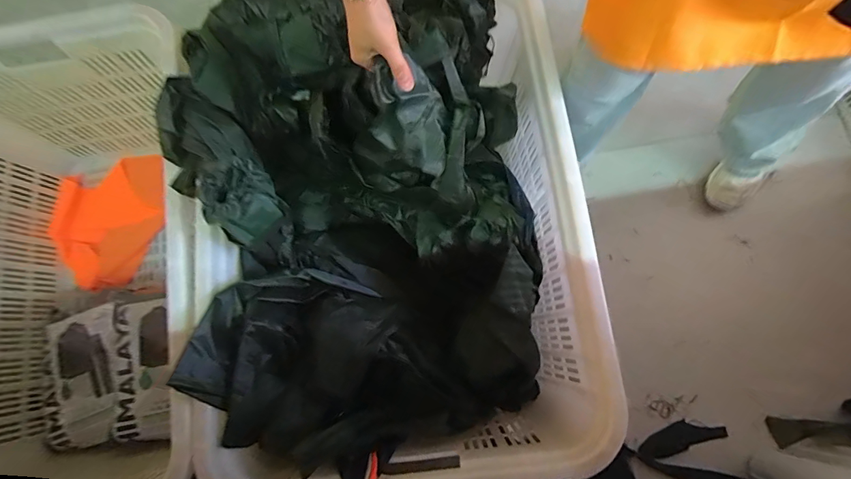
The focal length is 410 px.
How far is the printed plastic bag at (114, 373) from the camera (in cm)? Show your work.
Opposite edges: (106, 303), (106, 442)
Real size ~ 29.0 cm
Size in the image = 442 - 303 = 139 px
Depth = focal length * real size / size in the image = 410 * 29.0 / 139 = 85.5 cm
